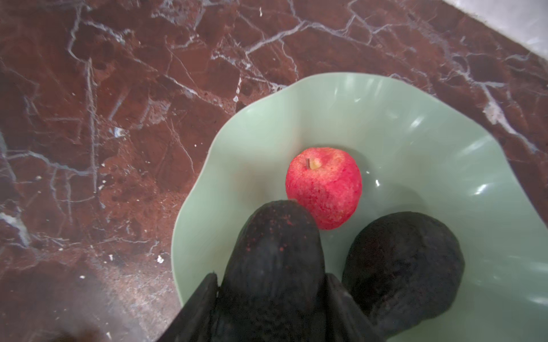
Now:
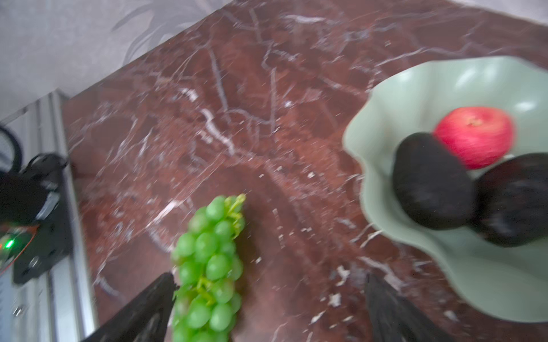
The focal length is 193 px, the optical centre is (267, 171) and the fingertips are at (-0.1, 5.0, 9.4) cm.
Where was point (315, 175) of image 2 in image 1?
[166, 258]
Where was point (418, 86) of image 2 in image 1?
[284, 111]
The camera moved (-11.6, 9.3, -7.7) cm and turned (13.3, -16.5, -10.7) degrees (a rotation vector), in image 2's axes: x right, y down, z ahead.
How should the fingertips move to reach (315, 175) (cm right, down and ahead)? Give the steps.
Same point in image 1: (166, 258)
Lens distortion: small
Without the rotation = (166, 258) rotated by (-13.3, 16.5, 10.7) degrees = (203, 288)
Disparity in y = 288 - 175 = 113 px
Pixels from centre = 288 - 171 = 117 px
Depth = (focal length · move down - pixels from centre · move ahead) / disparity = (193 · 9.3 - 117 · (-7.7)) / 113 = (1794.9 - (-900.9)) / 113 = 2695.8 / 113 = 23.9 cm
Right of the camera = (x - centre x) · depth / focal length = (315 - 267) · 23.9 / 193 = 5.9 cm
Down from the camera = (y - centre y) · depth / focal length = (175 - 171) · 23.9 / 193 = 0.5 cm
Offset = (right, down, depth) - fingertips = (5.9, 0.5, 23.9) - (-0.1, 5.0, 9.4) = (6.0, -4.5, 14.5) cm
Between the fingers? no
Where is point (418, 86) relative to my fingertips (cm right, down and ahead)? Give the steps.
Same point in image 1: (284, 111)
Lens distortion: small
Without the rotation = (284, 111) rotated by (-13.3, 16.5, 10.7) degrees = (348, 165)
Disparity in y = 165 - 86 = 79 px
Pixels from centre = 165 - 171 = -6 px
Depth = (focal length · move down - pixels from centre · move ahead) / disparity = (193 · 9.3 - (-6) · (-7.7)) / 79 = (1794.9 - 46.2) / 79 = 1748.7 / 79 = 22.1 cm
Right of the camera ≈ 17.5 cm
Down from the camera ≈ -9.2 cm
Offset = (right, down, depth) - fingertips = (17.5, -9.2, 22.1) - (-0.1, 5.0, 9.4) = (17.6, -14.2, 12.7) cm
Between the fingers? no
